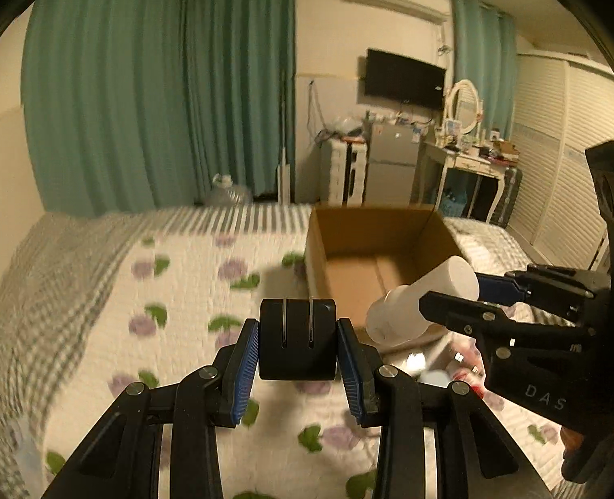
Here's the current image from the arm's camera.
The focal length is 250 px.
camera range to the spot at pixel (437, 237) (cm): 37.5
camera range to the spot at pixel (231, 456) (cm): 18.5
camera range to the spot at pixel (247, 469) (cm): 17.5
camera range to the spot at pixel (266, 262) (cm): 41.0
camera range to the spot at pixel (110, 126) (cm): 84.0
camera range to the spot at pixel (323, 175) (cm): 190.4
